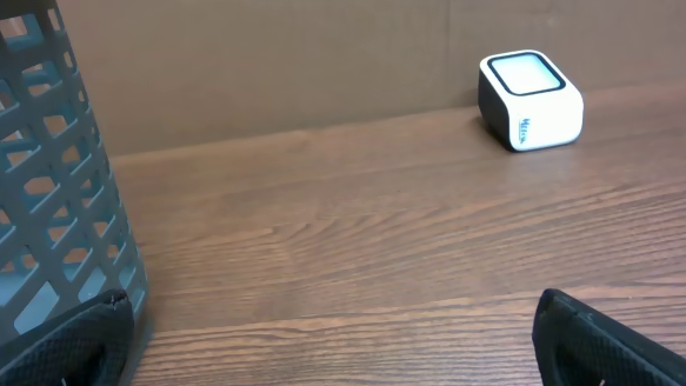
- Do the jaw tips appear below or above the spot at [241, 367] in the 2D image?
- In the 2D image, the jaw tips are above the spot at [241, 367].
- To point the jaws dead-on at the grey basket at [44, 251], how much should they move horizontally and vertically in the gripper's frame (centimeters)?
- Move 14.0 centimeters left and 4.4 centimeters down.
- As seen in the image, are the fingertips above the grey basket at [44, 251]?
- No.
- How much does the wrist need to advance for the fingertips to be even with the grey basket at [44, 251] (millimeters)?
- 81 millimeters along the approach axis.
